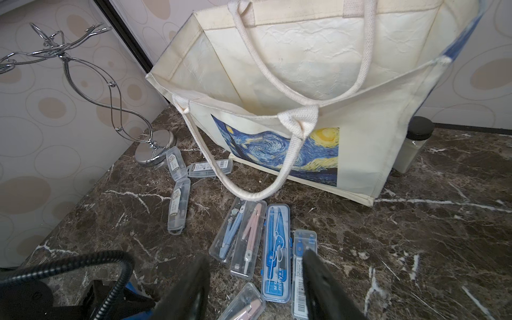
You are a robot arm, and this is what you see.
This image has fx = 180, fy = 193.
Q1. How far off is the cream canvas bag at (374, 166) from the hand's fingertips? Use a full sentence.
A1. The separation between the fingertips and the cream canvas bag at (374, 166) measures 23.0cm.

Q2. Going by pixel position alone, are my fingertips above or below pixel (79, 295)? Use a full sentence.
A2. The fingertips appear above pixel (79, 295) in the picture.

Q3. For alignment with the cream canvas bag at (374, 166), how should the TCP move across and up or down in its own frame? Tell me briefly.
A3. Move 16.5cm to the right and 3.1cm down.

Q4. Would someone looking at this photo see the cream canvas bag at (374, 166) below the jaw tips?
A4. No.

